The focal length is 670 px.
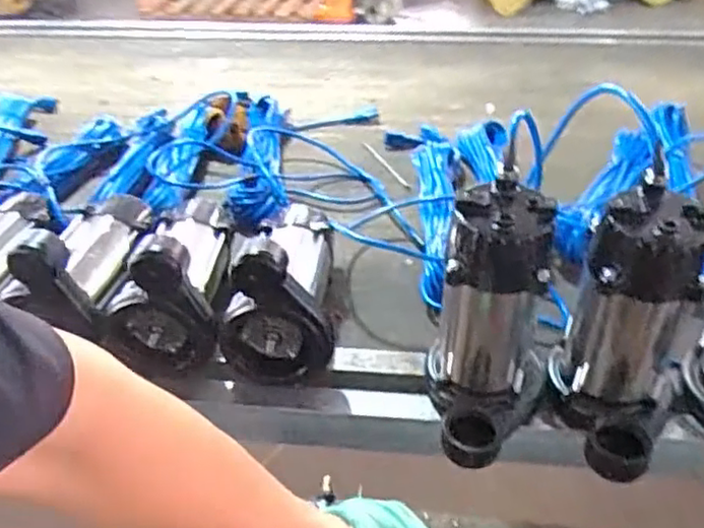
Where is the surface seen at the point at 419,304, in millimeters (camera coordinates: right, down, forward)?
(84, 51, 849)

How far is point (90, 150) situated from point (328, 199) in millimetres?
431

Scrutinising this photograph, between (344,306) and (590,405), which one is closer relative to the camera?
(590,405)

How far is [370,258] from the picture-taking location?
92.2 centimetres

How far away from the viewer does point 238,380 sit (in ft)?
2.45

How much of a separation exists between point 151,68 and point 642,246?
1.21m

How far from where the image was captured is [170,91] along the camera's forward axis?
145.0 cm

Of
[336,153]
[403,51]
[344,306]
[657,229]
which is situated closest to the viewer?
[657,229]

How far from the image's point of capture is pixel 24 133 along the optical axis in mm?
1206

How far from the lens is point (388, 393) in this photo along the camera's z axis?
735 millimetres

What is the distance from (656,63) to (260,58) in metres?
0.86

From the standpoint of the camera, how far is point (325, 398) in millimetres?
729

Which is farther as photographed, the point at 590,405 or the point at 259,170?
the point at 259,170

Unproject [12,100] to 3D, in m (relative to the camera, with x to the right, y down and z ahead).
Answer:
(-0.690, -0.334, 1.347)

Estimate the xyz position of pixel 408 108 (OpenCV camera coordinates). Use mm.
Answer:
(118, -325, 1407)

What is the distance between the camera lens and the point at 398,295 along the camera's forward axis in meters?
0.87

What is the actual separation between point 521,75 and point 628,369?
87.1 centimetres

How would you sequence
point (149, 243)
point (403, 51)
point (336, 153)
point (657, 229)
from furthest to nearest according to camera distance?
1. point (403, 51)
2. point (336, 153)
3. point (149, 243)
4. point (657, 229)

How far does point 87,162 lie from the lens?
114.3cm

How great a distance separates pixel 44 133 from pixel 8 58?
2.164 feet

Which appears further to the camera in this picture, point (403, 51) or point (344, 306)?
point (403, 51)

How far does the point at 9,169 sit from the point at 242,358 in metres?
0.58

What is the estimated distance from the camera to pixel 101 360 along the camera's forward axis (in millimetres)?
361
